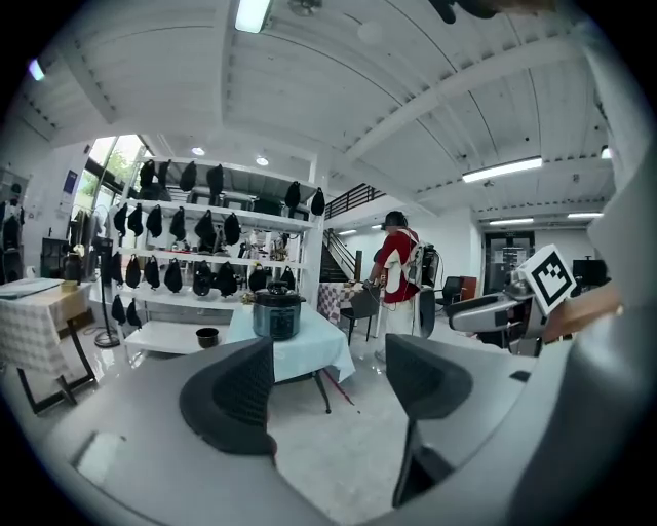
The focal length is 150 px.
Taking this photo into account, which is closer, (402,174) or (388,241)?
(388,241)

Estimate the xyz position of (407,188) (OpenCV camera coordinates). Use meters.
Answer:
(1.720, -1.640, 3.103)

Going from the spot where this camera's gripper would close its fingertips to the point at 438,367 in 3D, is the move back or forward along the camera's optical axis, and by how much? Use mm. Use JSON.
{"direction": "back", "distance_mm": 65}

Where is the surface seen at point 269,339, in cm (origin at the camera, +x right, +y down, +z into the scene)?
(-3.6, 4.7, 8.3)

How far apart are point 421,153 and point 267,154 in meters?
2.762

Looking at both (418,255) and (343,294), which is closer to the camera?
(418,255)

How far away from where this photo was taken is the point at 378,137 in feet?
5.443

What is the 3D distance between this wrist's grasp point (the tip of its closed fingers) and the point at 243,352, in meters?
0.069

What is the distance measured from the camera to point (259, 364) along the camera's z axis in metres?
0.068

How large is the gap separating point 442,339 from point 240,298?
2862 mm

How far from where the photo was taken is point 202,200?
1.185 metres

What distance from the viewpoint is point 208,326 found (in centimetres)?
151.7

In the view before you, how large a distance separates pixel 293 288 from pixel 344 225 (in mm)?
4694

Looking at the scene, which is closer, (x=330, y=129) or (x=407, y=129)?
(x=407, y=129)

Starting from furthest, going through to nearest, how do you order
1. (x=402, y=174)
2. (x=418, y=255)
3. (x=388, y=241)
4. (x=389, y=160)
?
1. (x=402, y=174)
2. (x=389, y=160)
3. (x=388, y=241)
4. (x=418, y=255)

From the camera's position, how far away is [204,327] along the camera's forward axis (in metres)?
1.483

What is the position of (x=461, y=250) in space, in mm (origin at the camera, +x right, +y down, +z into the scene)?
(3324, -283, 3257)

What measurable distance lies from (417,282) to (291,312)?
1.068 metres

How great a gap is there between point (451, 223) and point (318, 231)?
12.854 feet

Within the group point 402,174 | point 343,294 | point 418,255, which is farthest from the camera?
point 402,174

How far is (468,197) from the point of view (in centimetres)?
271.9

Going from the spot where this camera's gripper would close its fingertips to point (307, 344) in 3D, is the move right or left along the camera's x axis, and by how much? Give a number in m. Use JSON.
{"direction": "left", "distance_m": 0.124}

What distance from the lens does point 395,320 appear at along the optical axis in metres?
1.320

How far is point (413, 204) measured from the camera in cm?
336.2

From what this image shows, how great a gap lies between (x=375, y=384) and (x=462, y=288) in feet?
9.816

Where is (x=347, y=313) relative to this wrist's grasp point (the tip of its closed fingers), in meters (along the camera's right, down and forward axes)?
(0.203, 0.602, 1.758)

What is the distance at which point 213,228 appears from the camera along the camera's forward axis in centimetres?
107.0
